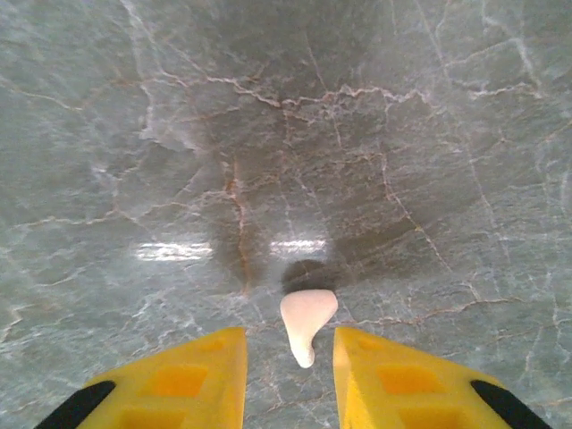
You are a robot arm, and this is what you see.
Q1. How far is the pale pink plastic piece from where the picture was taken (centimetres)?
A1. About 10.1 cm from the camera.

